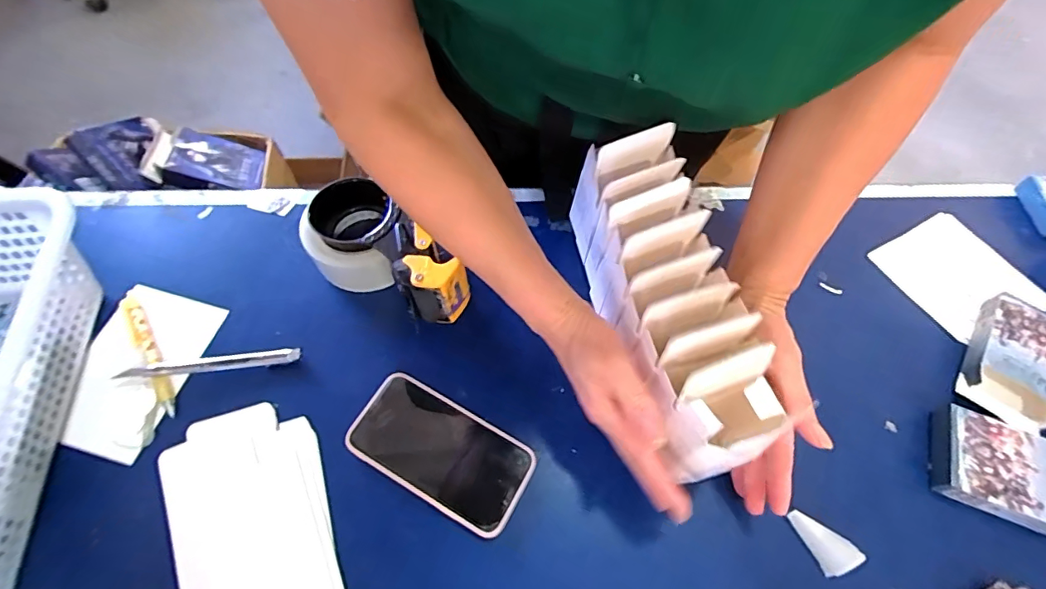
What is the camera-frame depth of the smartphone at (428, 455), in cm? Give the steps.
Edge pixels: (364, 408), (517, 503)
True size across the view ≈ 15.3 cm
Apparent size = sqrt((517 - 364)^2 + (503 - 408)^2) = 180 px
Focal length ≈ 480 px
Depth = focal length * true size / apparent size = 480 * 15.3 / 180 = 40.8 cm
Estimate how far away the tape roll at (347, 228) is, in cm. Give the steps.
Edge pixels: (353, 177), (354, 293)
True size across the view ≈ 11.3 cm
Apparent size = sqrt((354 - 353)^2 + (293 - 177)^2) = 116 px
Depth = focal length * true size / apparent size = 480 * 11.3 / 116 = 46.8 cm
